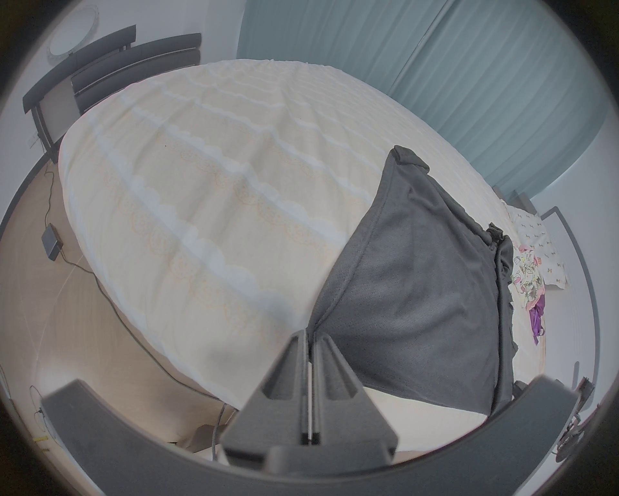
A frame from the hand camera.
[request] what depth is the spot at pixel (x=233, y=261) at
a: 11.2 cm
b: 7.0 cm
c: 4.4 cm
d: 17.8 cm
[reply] a
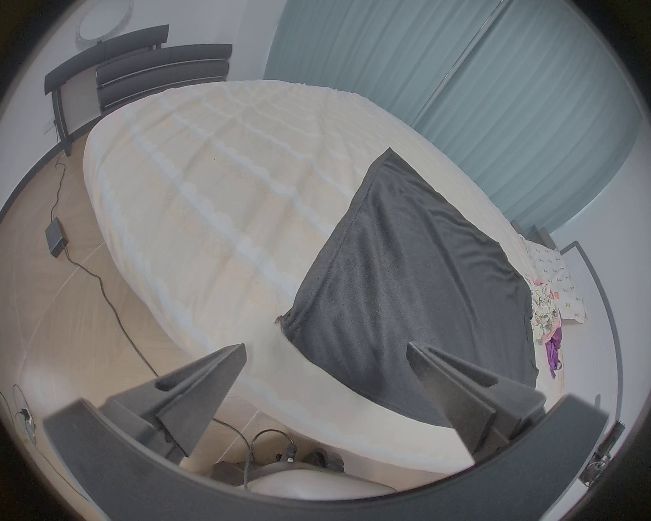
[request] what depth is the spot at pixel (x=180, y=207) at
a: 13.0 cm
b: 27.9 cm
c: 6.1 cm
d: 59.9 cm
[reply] a
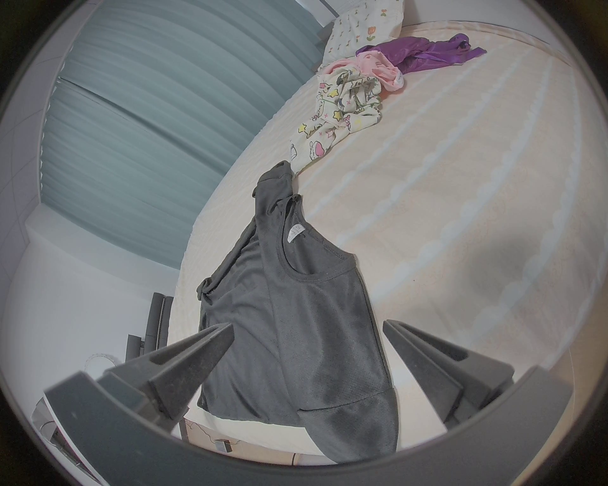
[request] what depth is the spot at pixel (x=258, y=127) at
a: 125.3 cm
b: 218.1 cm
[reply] a
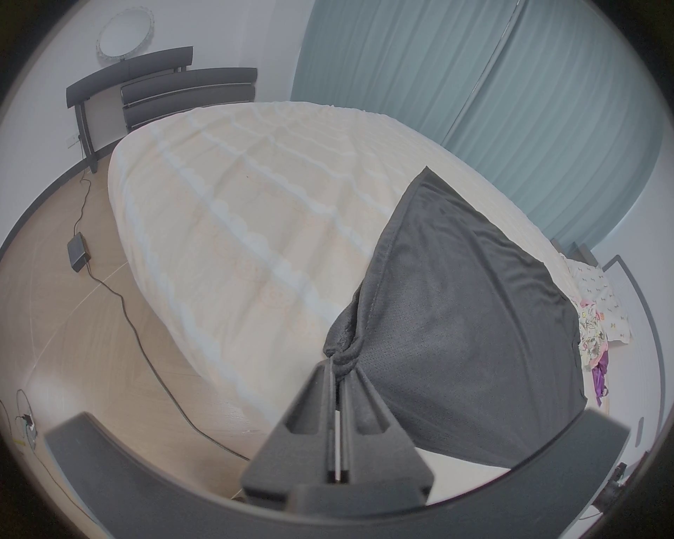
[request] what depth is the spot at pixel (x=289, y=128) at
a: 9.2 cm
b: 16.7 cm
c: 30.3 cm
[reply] c
